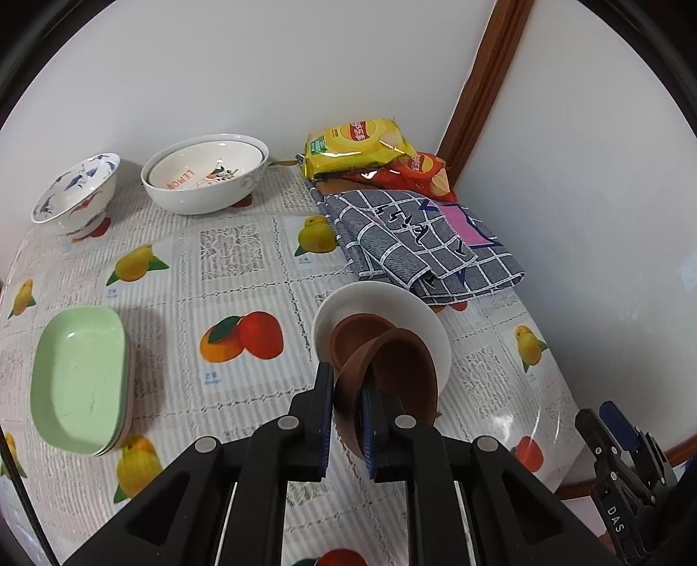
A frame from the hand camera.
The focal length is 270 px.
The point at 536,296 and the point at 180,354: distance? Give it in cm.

Between the point at 536,296 and the point at 180,354, the distance is 61.6cm.

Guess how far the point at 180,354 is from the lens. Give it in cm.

The point at 180,354 is at a depth of 22.1cm.

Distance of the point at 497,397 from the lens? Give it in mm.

Looking through the camera, the point at 497,397 is about 269mm away.

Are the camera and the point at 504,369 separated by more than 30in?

Nope.

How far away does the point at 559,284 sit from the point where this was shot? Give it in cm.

The point at 559,284 lies at roughly 40.3cm from the camera.

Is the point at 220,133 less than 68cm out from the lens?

Yep.

